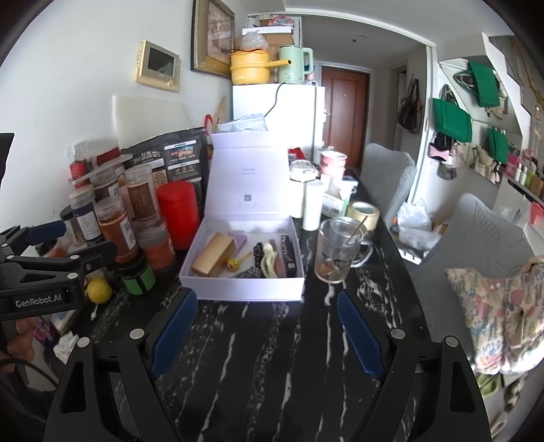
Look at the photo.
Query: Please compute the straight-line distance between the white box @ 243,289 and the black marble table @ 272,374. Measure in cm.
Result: 15.5 centimeters.
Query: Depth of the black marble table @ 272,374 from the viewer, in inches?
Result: 10.1 inches.
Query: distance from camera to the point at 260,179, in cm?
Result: 55.4 centimeters.
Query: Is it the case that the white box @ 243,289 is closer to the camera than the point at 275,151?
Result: Yes.
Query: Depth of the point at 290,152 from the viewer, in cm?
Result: 96.4 centimeters.
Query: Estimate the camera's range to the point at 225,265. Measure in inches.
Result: 17.5 inches.
